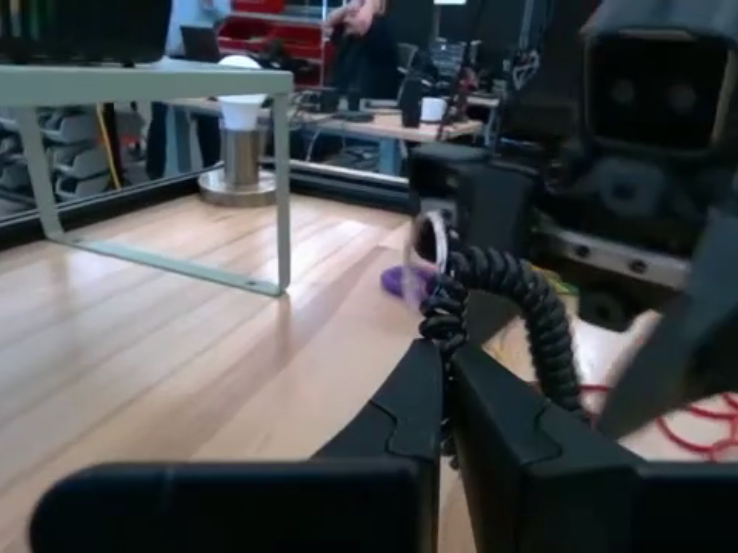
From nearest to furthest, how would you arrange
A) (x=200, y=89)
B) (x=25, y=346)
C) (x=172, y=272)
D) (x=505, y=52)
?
1. (x=200, y=89)
2. (x=25, y=346)
3. (x=172, y=272)
4. (x=505, y=52)

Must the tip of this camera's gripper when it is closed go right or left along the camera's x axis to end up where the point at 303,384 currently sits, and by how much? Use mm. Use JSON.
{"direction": "left", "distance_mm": 52}

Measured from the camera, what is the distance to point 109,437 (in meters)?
0.226

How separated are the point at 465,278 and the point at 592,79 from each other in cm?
9.7

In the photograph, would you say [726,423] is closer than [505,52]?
Yes

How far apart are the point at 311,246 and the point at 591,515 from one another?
17.04 inches

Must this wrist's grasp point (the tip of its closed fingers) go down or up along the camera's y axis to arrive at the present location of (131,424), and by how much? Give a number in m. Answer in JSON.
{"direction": "down", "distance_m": 0.048}

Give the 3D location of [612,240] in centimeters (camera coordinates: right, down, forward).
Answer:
(8.8, -1.3, 17.3)

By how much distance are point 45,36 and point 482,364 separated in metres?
0.197

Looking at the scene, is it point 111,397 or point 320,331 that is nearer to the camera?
point 111,397

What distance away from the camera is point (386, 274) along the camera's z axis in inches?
15.61

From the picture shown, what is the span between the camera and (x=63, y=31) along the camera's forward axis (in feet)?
0.631

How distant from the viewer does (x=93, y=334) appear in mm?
303

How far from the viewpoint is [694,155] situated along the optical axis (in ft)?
0.514

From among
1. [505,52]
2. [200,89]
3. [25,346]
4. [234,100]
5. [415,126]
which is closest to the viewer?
[200,89]

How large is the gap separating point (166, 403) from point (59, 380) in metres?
0.060

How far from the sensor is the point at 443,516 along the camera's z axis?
19.5 centimetres

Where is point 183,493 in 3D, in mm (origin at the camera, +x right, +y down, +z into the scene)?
(-13, 15, 36)

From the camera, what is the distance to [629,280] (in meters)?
0.172

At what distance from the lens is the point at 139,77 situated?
207 millimetres

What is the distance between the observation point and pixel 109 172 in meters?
2.602

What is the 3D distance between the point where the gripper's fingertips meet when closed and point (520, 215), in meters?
0.086

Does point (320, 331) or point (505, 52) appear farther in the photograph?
point (505, 52)

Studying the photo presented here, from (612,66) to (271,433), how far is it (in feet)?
0.665

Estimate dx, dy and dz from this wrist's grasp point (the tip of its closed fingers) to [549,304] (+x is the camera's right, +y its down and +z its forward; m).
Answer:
(0.025, -0.013, 0.006)

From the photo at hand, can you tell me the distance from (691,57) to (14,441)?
11.52 inches

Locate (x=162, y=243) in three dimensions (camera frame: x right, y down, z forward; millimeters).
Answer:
(-178, -29, 442)
